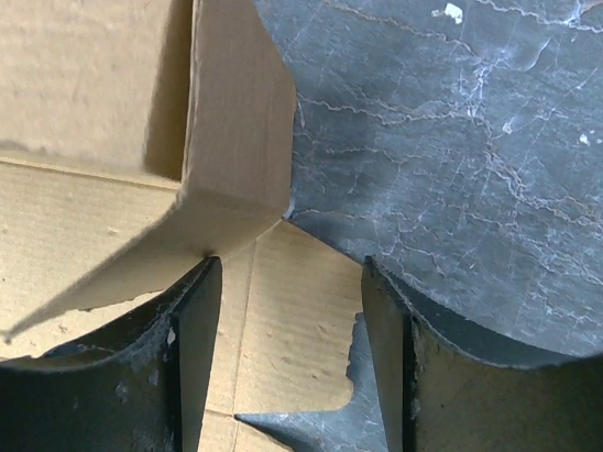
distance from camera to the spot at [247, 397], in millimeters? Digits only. 178
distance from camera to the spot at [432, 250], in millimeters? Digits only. 162
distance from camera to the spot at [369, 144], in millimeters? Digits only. 162
